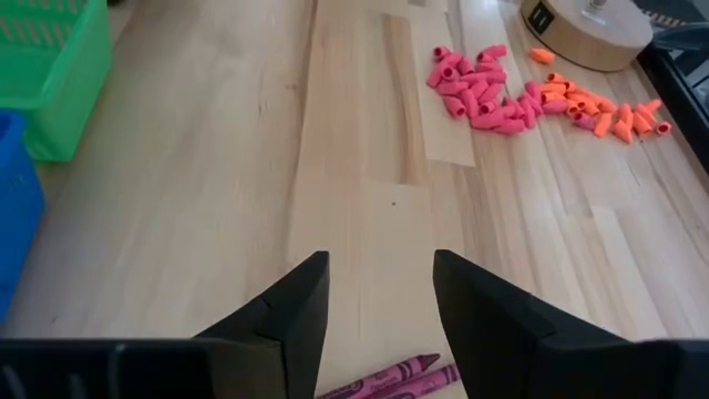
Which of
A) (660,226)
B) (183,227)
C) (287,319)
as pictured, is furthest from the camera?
(660,226)

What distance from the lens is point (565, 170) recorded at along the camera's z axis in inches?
11.71

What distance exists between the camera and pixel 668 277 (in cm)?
26.3

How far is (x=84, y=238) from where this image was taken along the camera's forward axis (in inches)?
7.20

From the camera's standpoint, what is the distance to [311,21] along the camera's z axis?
0.32 metres

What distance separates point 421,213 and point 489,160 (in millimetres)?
84

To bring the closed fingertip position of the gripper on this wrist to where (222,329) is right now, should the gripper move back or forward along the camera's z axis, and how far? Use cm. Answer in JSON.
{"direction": "back", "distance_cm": 5.0}

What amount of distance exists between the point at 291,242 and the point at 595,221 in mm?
233

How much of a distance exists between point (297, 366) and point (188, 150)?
0.636 ft

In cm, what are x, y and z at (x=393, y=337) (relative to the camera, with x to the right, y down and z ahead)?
(2.2, 7.3, 19.5)

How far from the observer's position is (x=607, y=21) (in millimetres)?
382

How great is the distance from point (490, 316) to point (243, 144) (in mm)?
200

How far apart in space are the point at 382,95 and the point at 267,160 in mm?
114

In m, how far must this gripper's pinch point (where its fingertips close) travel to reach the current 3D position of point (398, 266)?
0.11

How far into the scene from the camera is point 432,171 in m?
0.26

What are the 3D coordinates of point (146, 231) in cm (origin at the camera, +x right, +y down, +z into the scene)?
(-11.1, 1.5, 19.2)

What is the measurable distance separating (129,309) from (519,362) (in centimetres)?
17.6

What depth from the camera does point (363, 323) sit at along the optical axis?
0.639 feet

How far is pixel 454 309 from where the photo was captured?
0.296 feet

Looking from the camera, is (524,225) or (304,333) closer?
(304,333)

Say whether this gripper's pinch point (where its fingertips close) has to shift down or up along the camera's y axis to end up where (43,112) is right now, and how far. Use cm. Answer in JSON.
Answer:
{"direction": "up", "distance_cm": 5.8}

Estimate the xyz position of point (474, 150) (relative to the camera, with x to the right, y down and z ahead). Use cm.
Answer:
(9.7, -4.1, 28.4)

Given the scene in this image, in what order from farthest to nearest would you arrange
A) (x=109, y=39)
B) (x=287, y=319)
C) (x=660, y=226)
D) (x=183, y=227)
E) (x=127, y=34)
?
(x=660, y=226), (x=127, y=34), (x=109, y=39), (x=183, y=227), (x=287, y=319)

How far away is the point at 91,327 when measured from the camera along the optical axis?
164mm

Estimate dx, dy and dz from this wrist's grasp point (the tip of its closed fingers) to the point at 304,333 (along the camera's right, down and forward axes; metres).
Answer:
(-0.020, 0.007, -0.040)

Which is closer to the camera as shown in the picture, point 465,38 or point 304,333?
point 304,333

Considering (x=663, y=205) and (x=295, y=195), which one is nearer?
(x=295, y=195)
